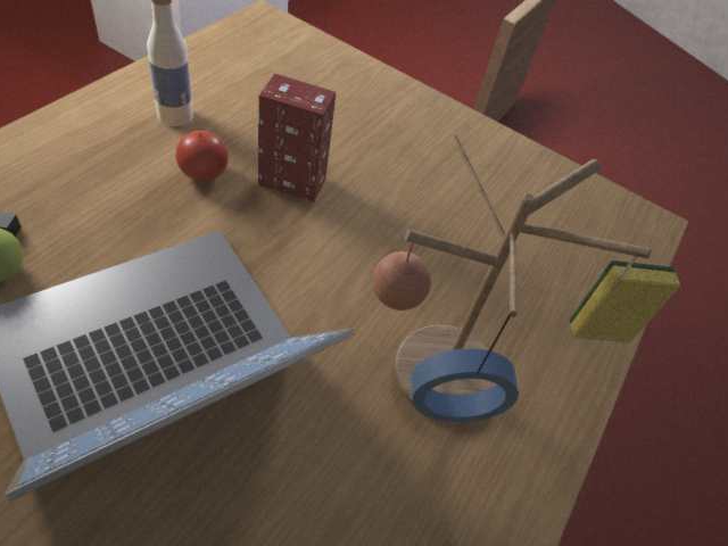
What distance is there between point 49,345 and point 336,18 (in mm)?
2208

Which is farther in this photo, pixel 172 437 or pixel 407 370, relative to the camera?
pixel 407 370

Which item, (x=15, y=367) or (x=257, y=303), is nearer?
(x=15, y=367)

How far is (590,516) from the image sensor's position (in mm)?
1405

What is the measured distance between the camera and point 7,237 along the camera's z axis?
2.712ft

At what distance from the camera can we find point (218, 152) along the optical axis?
0.98 m

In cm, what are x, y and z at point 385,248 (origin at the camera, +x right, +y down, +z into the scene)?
(3.5, -4.0, 98.6)

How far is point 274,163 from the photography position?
0.99m

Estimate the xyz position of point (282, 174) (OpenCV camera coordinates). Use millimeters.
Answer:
(-131, -160, 1000)

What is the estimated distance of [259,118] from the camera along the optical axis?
92.8cm

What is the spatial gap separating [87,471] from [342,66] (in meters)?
0.92

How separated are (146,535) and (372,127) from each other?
0.79 meters

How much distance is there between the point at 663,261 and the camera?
1060 millimetres

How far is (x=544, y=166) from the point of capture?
1.18 meters

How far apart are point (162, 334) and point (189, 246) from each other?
6.16 inches

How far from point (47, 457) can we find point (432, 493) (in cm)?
42.4

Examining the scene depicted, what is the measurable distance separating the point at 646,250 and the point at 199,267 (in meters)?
0.61

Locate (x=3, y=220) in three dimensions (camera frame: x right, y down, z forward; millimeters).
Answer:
(-497, -74, 883)

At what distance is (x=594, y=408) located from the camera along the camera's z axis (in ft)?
2.79

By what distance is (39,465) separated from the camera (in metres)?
0.59
